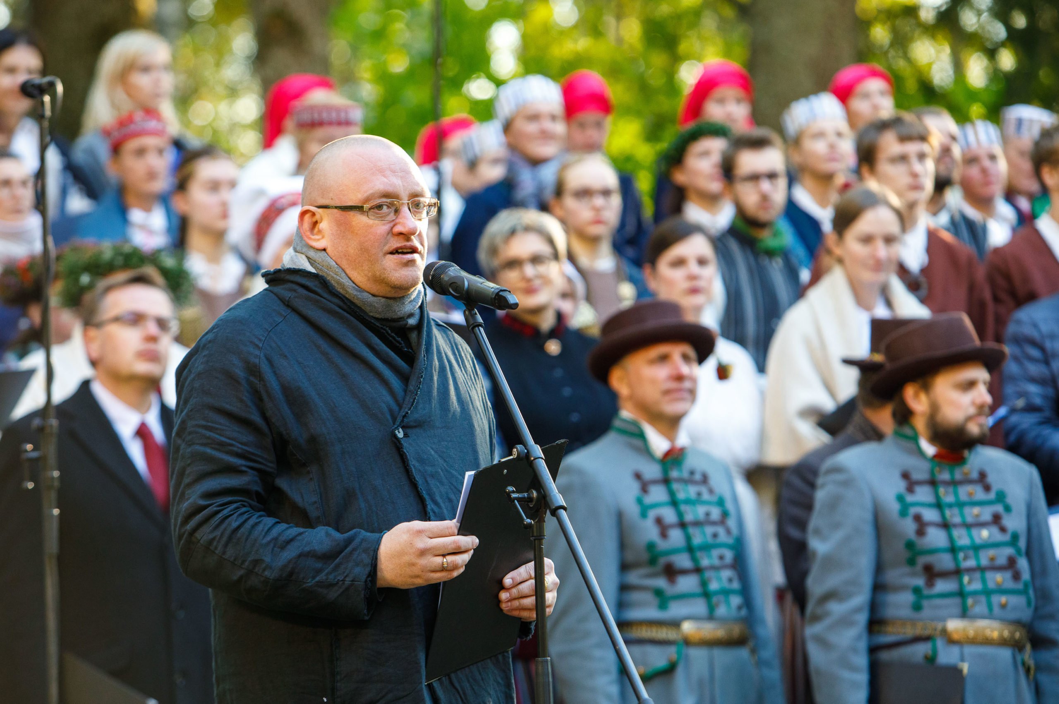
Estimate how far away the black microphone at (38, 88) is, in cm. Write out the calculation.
Opposite edges: (20, 84), (63, 90)
True span across the view: about 15.8 cm
Span in pixels = sqrt((63 - 20)^2 + (90 - 84)^2) = 43 px
Focal length: about 2690 px
Depth = focal length * true span / span in pixels = 2690 * 15.8 / 43 = 988.4 cm
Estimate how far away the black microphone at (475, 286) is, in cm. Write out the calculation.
Opposite edges: (425, 265), (514, 309)
True span across the view: about 24.3 cm
Span in pixels = sqrt((514 - 425)^2 + (309 - 265)^2) = 99 px
Depth = focal length * true span / span in pixels = 2690 * 24.3 / 99 = 660.3 cm
